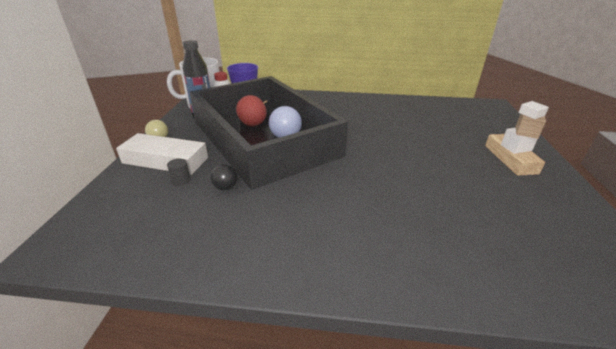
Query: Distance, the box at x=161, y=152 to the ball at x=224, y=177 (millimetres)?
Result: 148 mm
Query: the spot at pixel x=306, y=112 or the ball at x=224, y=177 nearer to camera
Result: the ball at x=224, y=177
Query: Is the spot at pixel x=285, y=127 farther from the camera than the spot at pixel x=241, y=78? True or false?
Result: false
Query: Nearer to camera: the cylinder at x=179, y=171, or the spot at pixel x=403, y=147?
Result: the cylinder at x=179, y=171
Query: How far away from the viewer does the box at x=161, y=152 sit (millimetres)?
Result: 587 mm
